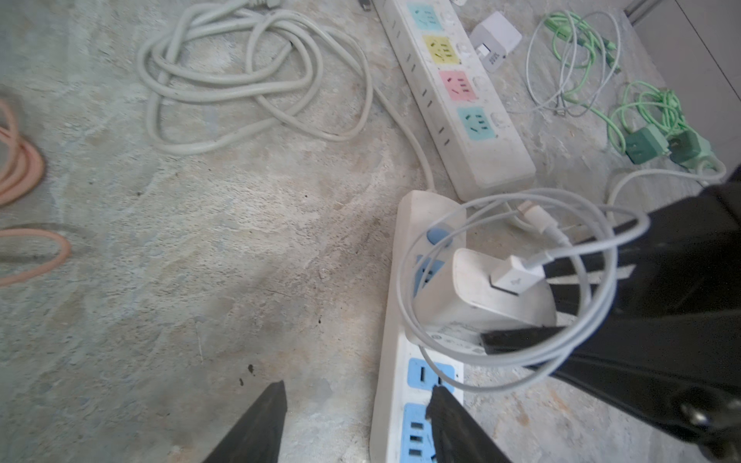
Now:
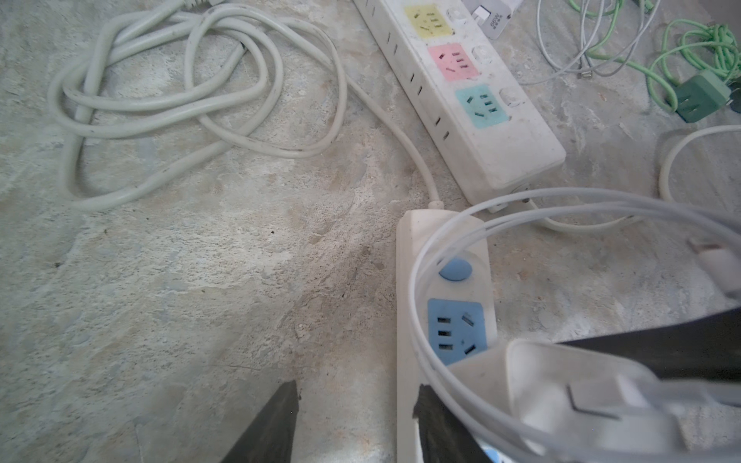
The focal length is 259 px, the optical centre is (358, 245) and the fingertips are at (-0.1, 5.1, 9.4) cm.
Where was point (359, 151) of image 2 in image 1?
[377, 144]
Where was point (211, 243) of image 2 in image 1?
[258, 196]
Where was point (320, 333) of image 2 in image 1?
[337, 277]
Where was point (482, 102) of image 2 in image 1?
[477, 120]
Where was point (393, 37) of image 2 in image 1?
[412, 58]
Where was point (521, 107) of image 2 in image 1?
[506, 129]
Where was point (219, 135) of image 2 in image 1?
[272, 113]
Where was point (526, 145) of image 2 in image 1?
[507, 158]
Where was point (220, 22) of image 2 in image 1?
[277, 22]
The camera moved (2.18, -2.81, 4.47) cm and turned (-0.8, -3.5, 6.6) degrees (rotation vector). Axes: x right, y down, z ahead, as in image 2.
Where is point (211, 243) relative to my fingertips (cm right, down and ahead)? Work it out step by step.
Match in image 1: (258, 196)
Lens distortion: small
Corrected for the turn = (258, 196) rotated by (0.8, 3.5, -6.6) degrees = (271, 204)
Shift in x = 271 - 211 = 60 px
Pixels from centre = 271 - 358 = -87 px
Depth = (focal length * move right - pixels from centre * move ahead) / shift = (259 * 2.18 - (-87) * 4.47) / 60 = (564.62 - (-388.89)) / 60 = 953.51 / 60 = 15.9 cm
Right of the camera = (x - centre x) * depth / focal length = (211 - 358) * 15.9 / 259 = -9.0 cm
Down from the camera = (y - centre y) * depth / focal length = (243 - 245) * 15.9 / 259 = -0.1 cm
Offset = (right, down, depth) - fingertips = (-9.0, -0.1, 15.9) - (-0.1, 5.1, 9.4) = (-8.9, -5.2, 6.5) cm
Between the fingers? no
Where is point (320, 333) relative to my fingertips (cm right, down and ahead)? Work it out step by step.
Match in image 1: (337, 277)
Lens distortion: small
Corrected for the turn = (337, 277) rotated by (0.8, 3.5, -6.6) degrees = (356, 275)
Shift in y = 275 - 333 = -58 px
Pixels from centre = 275 - 245 = 30 px
Depth = (focal length * move down - pixels from centre * move ahead) / shift = (259 * (-2.81) - 30 * 4.47) / (-58) = (-727.79 - 134.1) / (-58) = -861.89 / (-58) = 14.9 cm
Right of the camera ~ -2.2 cm
Down from the camera ~ 4.7 cm
Offset = (right, down, depth) - fingertips = (-2.2, 4.7, 14.9) - (-0.1, 5.1, 9.4) = (-2.1, -0.4, 5.5) cm
Between the fingers? no
